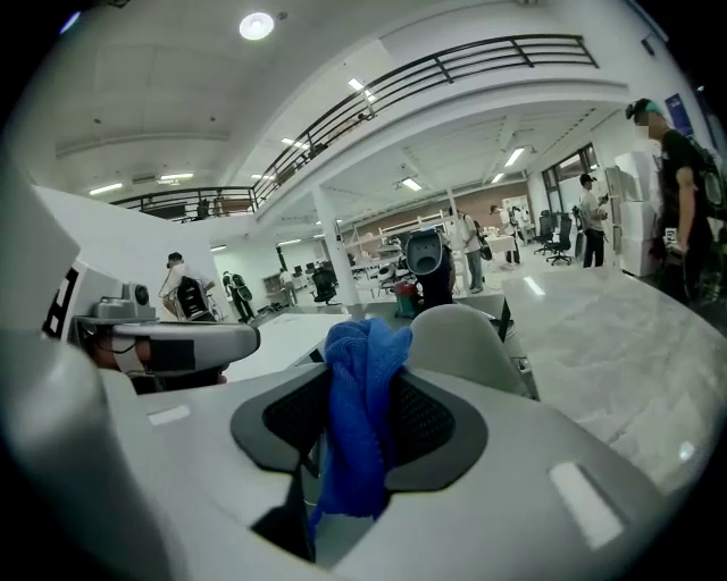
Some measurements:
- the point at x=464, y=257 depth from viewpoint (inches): 86
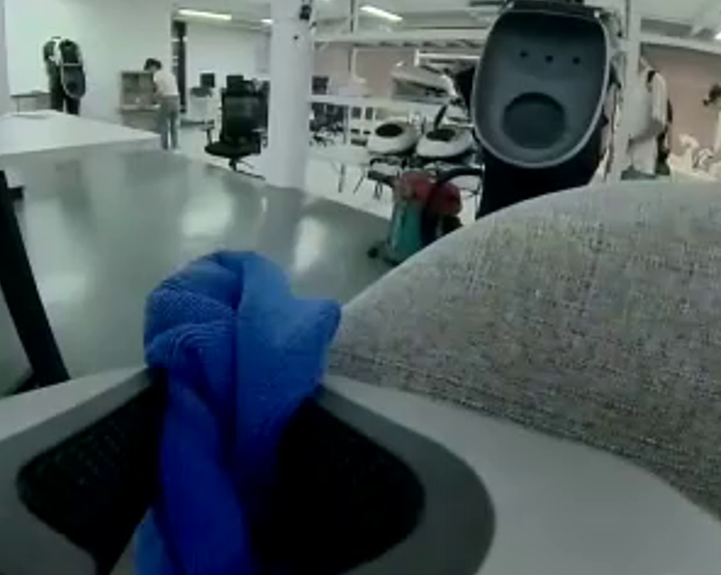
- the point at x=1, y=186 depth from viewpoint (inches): 13
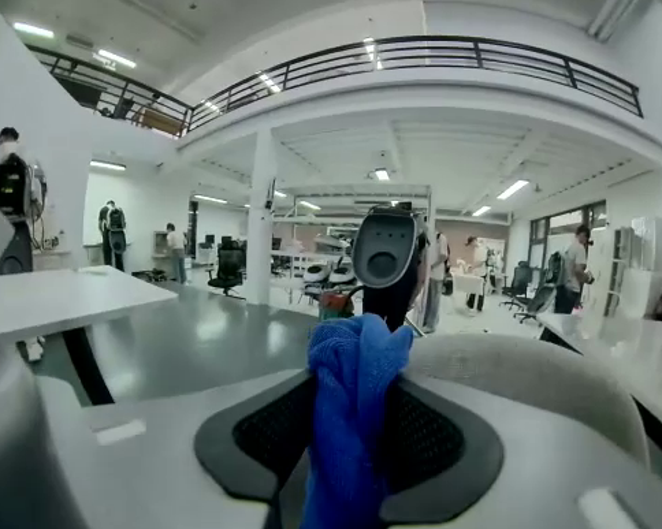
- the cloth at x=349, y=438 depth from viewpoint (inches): 3
